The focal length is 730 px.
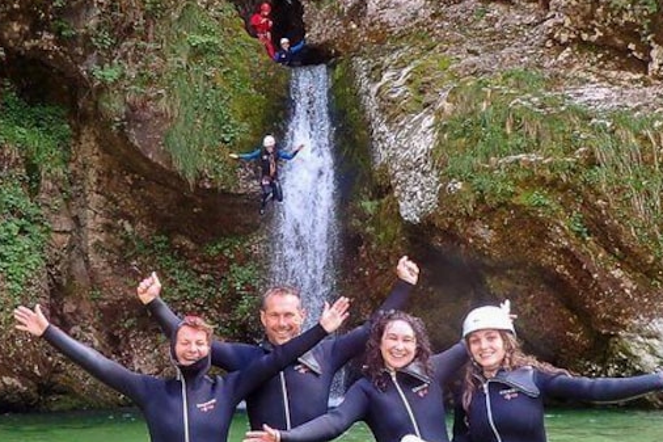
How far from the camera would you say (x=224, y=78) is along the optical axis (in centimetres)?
1439

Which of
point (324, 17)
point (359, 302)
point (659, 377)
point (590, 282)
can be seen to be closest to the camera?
point (659, 377)

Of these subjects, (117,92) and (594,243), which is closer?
(594,243)

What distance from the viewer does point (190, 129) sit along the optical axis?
13210 millimetres

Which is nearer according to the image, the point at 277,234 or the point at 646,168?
the point at 646,168

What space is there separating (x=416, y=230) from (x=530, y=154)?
1.95 m

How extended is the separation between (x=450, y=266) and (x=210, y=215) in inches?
190

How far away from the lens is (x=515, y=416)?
14.4 feet

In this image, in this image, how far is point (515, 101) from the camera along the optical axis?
36.7ft

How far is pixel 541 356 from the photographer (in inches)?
422

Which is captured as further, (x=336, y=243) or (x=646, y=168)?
(x=336, y=243)

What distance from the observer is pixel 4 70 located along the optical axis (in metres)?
13.2

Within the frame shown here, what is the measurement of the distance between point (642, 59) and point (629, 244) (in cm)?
387

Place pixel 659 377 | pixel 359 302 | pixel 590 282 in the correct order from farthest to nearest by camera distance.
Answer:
pixel 359 302 → pixel 590 282 → pixel 659 377

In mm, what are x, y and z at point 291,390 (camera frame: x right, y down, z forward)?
(-257, 1078, 4580)

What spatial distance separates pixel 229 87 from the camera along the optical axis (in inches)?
563

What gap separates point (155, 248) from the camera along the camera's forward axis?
13.7 meters

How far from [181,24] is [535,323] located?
29.4 ft

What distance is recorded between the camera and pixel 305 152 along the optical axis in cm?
1388

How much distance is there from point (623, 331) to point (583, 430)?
2452mm

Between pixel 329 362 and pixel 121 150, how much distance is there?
31.0ft

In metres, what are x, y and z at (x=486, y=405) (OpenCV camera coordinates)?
(0.94, 1.12, 4.41)

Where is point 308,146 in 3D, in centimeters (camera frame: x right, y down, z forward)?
(-45, -142, 1398)
